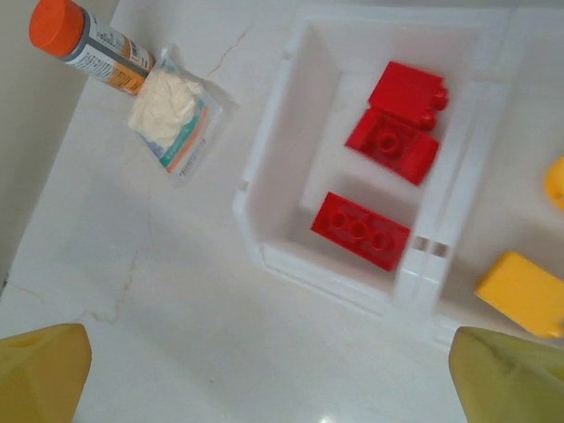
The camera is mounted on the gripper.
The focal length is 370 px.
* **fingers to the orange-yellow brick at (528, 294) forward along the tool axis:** 9 cm
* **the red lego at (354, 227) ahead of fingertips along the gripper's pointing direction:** 15 cm
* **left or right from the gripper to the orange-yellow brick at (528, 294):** right
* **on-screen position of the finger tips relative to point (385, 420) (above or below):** above
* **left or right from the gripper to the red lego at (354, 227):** right
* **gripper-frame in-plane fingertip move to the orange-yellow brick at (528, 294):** 14 cm right and 6 cm down
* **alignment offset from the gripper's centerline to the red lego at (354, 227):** 6 cm right and 5 cm down
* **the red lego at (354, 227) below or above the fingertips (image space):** above
